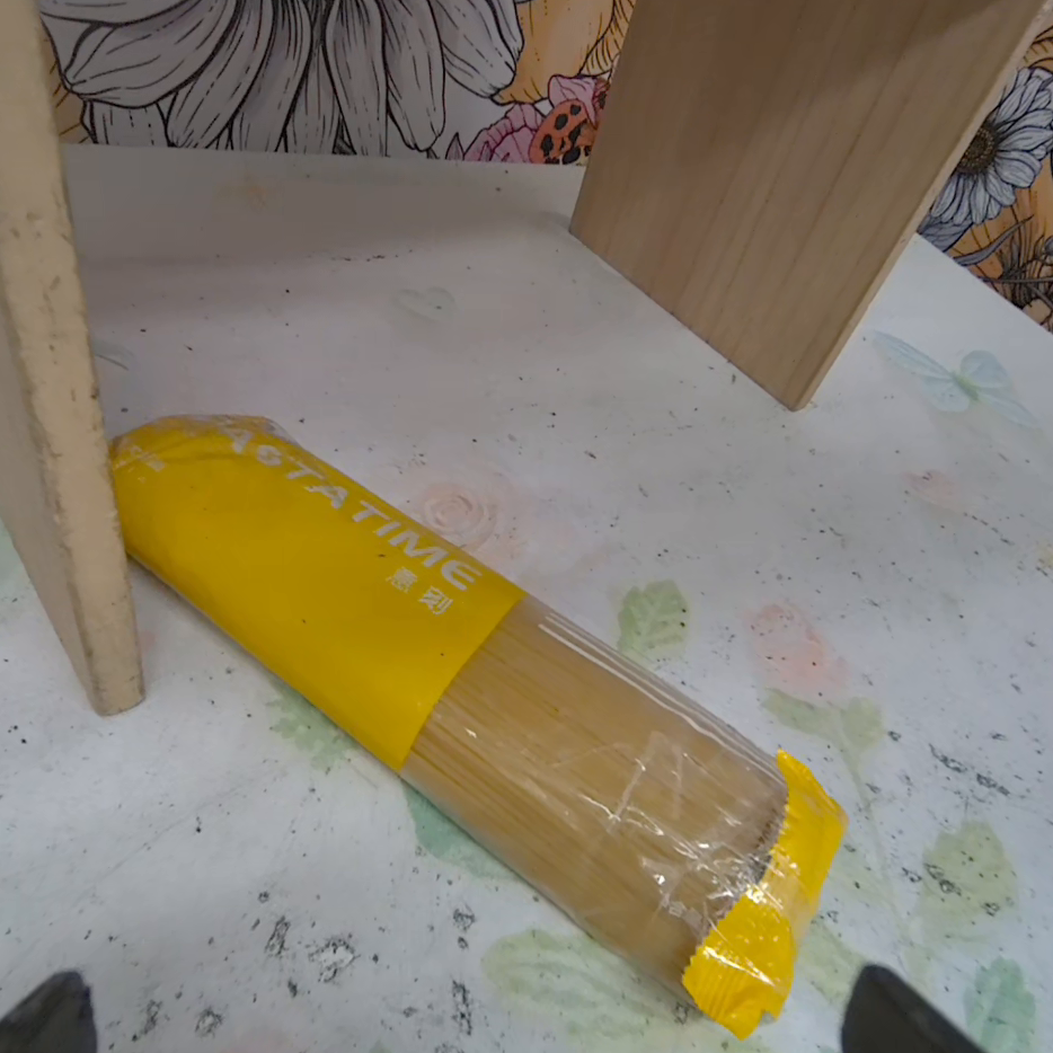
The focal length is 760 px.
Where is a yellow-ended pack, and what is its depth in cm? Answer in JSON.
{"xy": [677, 838], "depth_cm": 21.3}
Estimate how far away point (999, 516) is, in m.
0.42
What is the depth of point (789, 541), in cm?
35.8
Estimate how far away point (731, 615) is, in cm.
31.8
